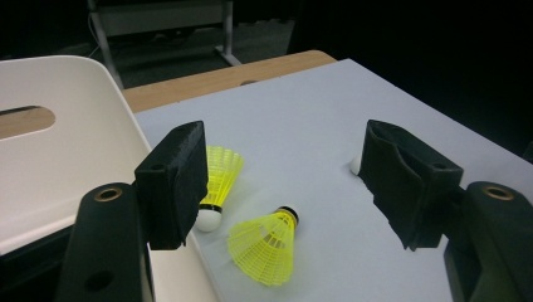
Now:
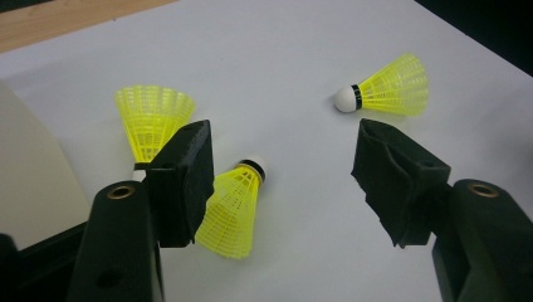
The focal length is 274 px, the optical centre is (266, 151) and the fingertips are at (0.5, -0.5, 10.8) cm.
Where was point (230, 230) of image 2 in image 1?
[271, 264]
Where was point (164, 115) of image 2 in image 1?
[223, 168]
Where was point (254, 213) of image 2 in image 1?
[291, 249]
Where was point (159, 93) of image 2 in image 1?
[221, 152]
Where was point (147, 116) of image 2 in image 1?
[212, 168]
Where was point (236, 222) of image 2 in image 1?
[276, 256]
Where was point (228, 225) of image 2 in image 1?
[268, 260]
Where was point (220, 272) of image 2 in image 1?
[263, 300]
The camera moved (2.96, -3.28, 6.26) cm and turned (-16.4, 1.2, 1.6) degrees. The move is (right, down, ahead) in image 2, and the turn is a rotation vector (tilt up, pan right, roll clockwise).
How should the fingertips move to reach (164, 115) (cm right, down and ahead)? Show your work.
In image 1: (223, 168)
Lens distortion: small
Corrected for the turn = (223, 168) rotated by (16.4, -1.2, -1.6) degrees = (215, 90)
Disparity in x = 215 − 164 = 51 px
Pixels from centre = 215 − 266 = -51 px
Depth = (focal length × move right − pixels from centre × move ahead) ÷ disparity = (274 × 2.96 − (-51) × 6.26) ÷ 51 = (811.04 − (-319.26)) ÷ 51 = 1130.3 ÷ 51 = 22.2 cm
Right of the camera = (x − centre x) × depth ÷ focal length = (164 − 266) × 22.2 ÷ 274 = -8.3 cm
Down from the camera = (y − centre y) × depth ÷ focal length = (115 − 151) × 22.2 ÷ 274 = -2.9 cm
Offset = (right, down, depth) − fingertips = (-8.3, -2.9, 22.2) − (0.5, -0.5, 10.8) = (-8.8, -2.4, 11.4) cm
Between the fingers? no
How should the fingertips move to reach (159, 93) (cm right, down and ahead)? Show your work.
In image 1: (221, 152)
Lens distortion: small
Corrected for the turn = (221, 152) rotated by (16.4, -1.2, -1.6) degrees = (212, 73)
Disparity in x = 212 − 159 = 53 px
Pixels from centre = 212 − 266 = -54 px
Depth = (focal length × move right − pixels from centre × move ahead) ÷ disparity = (274 × 2.96 − (-54) × 6.26) ÷ 53 = (811.04 − (-338.04)) ÷ 53 = 1149.08 ÷ 53 = 21.7 cm
Right of the camera = (x − centre x) × depth ÷ focal length = (159 − 266) × 21.7 ÷ 274 = -8.5 cm
Down from the camera = (y − centre y) × depth ÷ focal length = (93 − 151) × 21.7 ÷ 274 = -4.6 cm
Offset = (right, down, depth) − fingertips = (-8.5, -4.6, 21.7) − (0.5, -0.5, 10.8) = (-9.0, -4.1, 10.9) cm
Between the fingers? no
